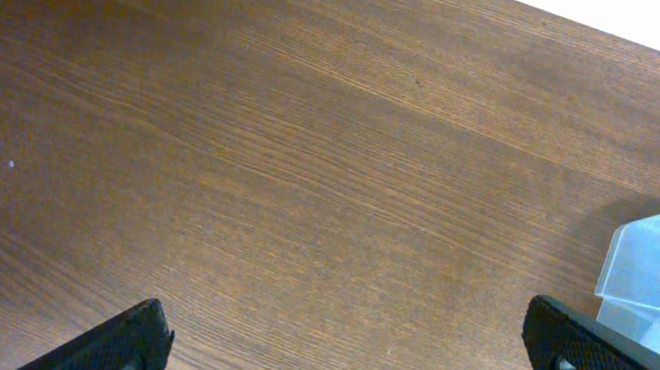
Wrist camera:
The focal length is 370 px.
gripper advance to level with the container @ (657, 283) ... 16.9 centimetres
the container @ (657, 283) lateral displacement ... right by 25.4 centimetres
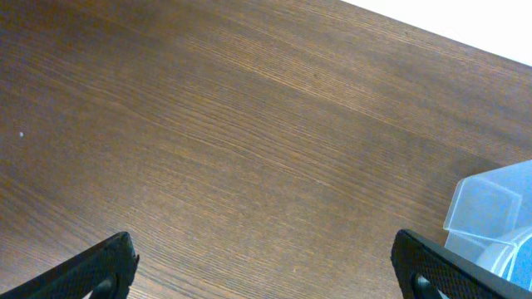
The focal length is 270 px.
gripper advance to level with the container @ (488, 220) ... 16.9 centimetres
the container @ (488, 220) lateral displacement ... right by 25.3 centimetres
